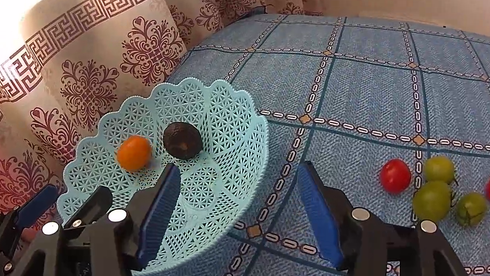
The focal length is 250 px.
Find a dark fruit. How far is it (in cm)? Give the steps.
Position in the image: (182, 139)
Endpoints: (162, 141), (202, 141)
Size in pixels = 202 - 162 = 40 px
Actual size ≈ 4.2 cm
Depth = focal length * actual size / size in pixels = 250 * 4.2 / 40 = 26.2 cm
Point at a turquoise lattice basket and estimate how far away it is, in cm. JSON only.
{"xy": [229, 199], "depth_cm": 20.4}
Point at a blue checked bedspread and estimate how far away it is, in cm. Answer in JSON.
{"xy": [380, 88], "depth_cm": 26.4}
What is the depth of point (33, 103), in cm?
21.5
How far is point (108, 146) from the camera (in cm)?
26.0
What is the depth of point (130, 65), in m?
0.411
